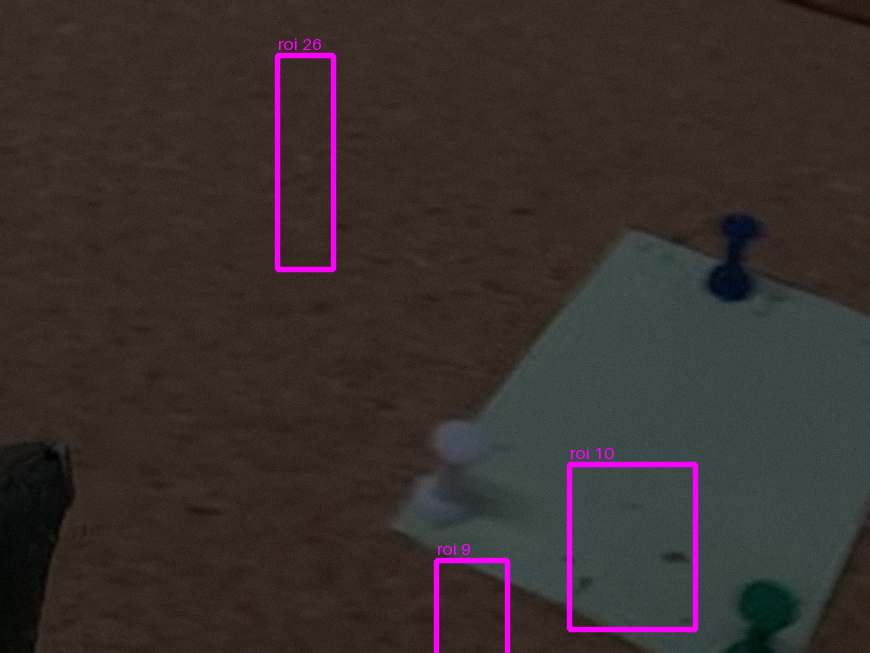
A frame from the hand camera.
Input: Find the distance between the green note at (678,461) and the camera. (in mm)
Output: 178 mm
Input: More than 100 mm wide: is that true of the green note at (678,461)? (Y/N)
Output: N
